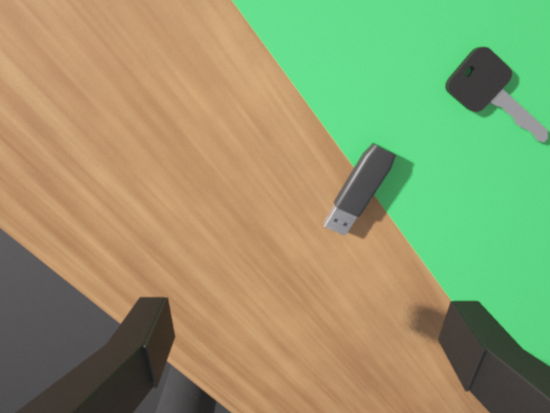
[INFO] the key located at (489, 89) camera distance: 0.132 m.
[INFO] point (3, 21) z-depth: 0.125 m.
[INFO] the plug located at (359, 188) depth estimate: 0.146 m.
